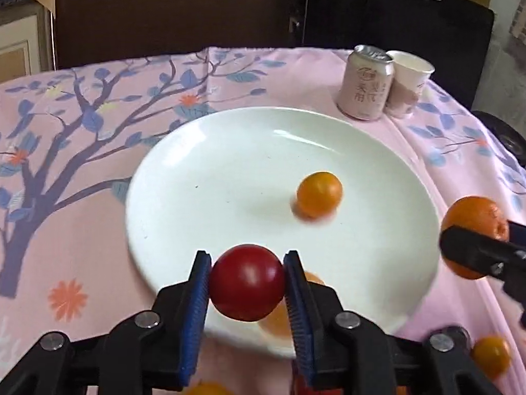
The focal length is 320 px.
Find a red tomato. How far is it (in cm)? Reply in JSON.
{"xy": [247, 282], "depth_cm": 10.4}
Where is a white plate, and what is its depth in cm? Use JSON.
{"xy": [199, 174], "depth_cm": 28.7}
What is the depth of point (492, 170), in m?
0.319
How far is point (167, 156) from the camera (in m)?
0.274
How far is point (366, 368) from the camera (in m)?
0.058
